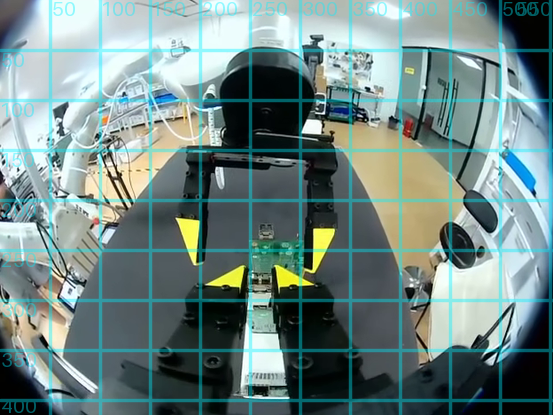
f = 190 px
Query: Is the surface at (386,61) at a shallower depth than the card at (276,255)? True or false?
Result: False
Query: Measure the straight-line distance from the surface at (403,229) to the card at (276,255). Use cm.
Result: 160.2 cm
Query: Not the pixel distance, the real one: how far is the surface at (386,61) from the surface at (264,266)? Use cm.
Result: 490.8 cm
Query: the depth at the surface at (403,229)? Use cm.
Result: 135.3 cm
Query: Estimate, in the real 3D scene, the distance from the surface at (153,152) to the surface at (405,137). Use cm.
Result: 483.0 cm
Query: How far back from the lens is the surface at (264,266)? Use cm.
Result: 22.2 cm
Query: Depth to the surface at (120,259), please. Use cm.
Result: 29.9 cm
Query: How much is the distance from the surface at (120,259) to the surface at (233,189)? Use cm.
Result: 34.7 cm
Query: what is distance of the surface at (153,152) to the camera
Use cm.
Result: 238.9 cm
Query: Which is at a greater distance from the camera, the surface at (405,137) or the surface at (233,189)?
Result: The surface at (405,137)
